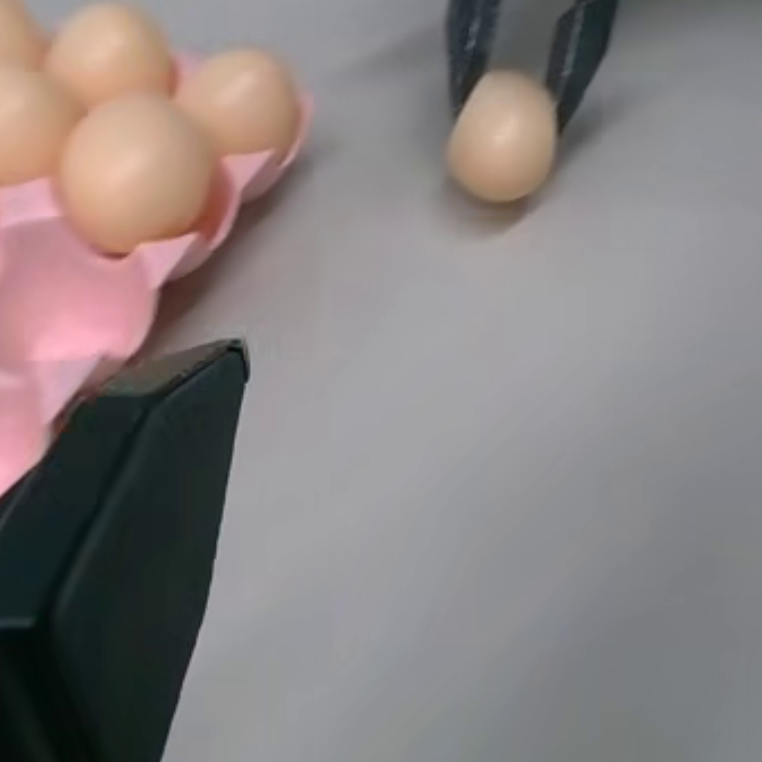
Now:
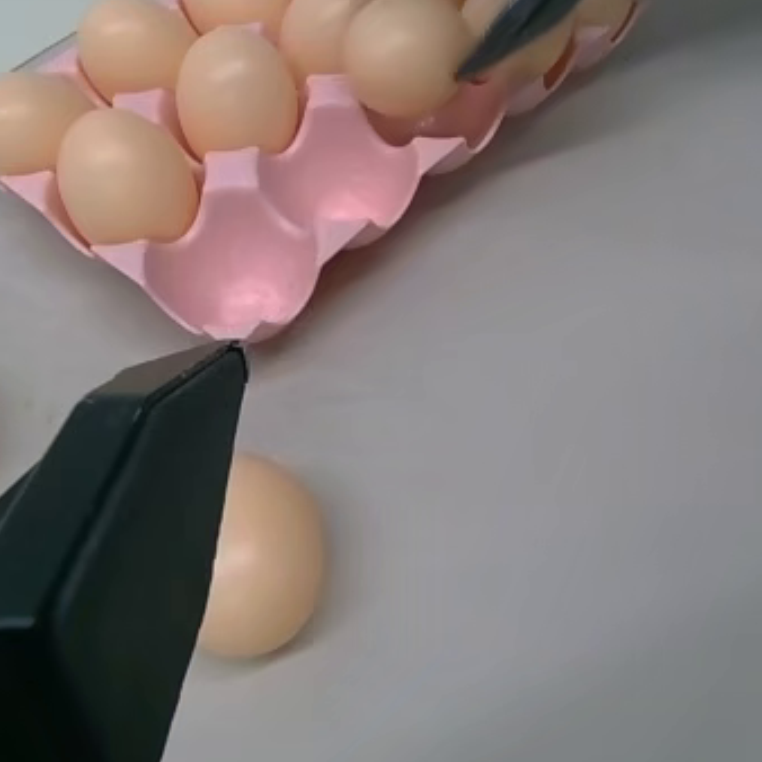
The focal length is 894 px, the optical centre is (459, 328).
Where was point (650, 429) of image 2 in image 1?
[431, 661]
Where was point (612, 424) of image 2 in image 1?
[383, 672]
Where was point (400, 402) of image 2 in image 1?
hidden
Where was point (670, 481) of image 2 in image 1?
[472, 727]
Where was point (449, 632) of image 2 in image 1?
out of view
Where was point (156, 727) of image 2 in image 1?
on the gripper
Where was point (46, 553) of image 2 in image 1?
on the gripper
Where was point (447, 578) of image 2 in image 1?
out of view
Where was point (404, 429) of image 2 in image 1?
out of view
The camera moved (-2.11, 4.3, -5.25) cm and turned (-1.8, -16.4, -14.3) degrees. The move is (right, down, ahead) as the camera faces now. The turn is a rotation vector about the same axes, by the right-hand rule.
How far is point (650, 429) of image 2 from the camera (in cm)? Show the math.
Match in image 1: (431, 661)
Lens distortion: small
Without the rotation = (431, 661) rotated by (1.8, 16.4, 14.3) degrees = (608, 650)
Parallax in y = 650 − 429 = 221 px
Pixels from centre = 650 − 328 = 322 px
Depth = (focal length × move down − pixels from centre × move ahead) ÷ parallax = (894 × 4.3 − 322 × (-5.25)) ÷ 221 = (3844.2 − (-1690.5)) ÷ 221 = 5534.7 ÷ 221 = 25.0 cm
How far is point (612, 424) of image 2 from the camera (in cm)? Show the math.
Match in image 1: (383, 672)
Lens distortion: small
Without the rotation = (383, 672) rotated by (1.8, 16.4, 14.3) degrees = (559, 644)
Parallax in y = 644 − 424 = 220 px
Pixels from centre = 644 − 328 = 316 px
Depth = (focal length × move down − pixels from centre × move ahead) ÷ parallax = (894 × 4.3 − 316 × (-5.25)) ÷ 220 = (3844.2 − (-1659)) ÷ 220 = 5503.2 ÷ 220 = 25.0 cm
